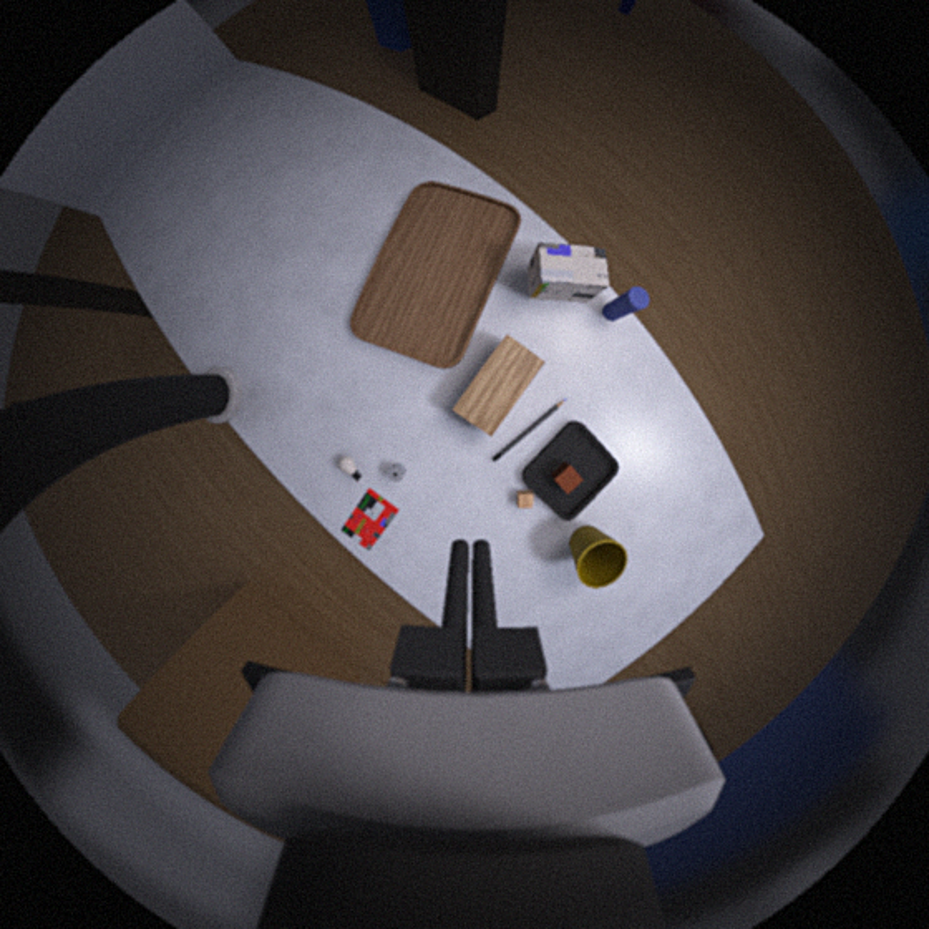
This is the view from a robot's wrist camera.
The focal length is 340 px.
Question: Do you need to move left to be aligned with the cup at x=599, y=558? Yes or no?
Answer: No.

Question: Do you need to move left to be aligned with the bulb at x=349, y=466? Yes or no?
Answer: Yes.

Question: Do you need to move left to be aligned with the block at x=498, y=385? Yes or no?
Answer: No.

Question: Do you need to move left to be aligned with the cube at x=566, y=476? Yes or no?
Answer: No.

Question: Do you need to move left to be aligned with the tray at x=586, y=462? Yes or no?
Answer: No.

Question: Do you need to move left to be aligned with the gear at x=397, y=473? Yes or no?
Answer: Yes.

